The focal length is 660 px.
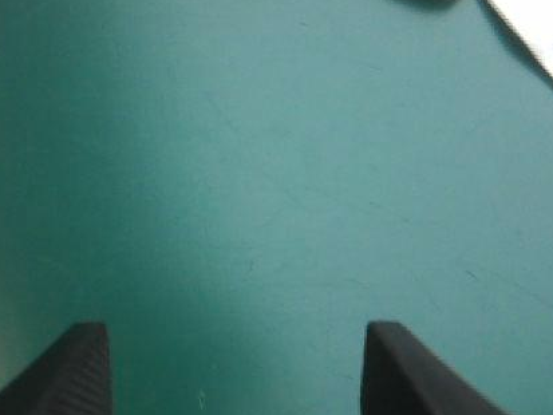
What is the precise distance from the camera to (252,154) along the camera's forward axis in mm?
351

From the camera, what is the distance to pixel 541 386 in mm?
346

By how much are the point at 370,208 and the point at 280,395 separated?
0.106 m

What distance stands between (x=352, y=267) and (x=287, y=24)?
0.137 meters

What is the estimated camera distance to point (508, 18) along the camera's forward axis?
373 mm

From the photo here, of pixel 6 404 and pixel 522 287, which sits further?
pixel 522 287

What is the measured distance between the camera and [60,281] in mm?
331

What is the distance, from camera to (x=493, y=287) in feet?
1.153

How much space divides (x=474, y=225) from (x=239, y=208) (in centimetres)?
12.4

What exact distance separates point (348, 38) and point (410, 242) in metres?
0.117

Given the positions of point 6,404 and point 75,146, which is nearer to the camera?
point 6,404

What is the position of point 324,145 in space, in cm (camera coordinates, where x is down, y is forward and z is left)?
(-3.3, 35.5, -2.6)

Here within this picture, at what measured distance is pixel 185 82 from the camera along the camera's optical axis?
35.3 centimetres

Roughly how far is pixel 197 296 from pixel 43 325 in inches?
3.06

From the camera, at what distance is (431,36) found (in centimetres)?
37.1

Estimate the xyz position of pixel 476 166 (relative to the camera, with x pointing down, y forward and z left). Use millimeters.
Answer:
(-22, 361, -106)

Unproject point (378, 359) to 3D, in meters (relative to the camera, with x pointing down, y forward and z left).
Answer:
(0.025, 0.110, -0.016)

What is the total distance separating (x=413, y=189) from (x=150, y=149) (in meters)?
0.140

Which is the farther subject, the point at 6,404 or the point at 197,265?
the point at 197,265

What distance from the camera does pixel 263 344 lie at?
33.5 centimetres

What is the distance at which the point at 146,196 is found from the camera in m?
0.342
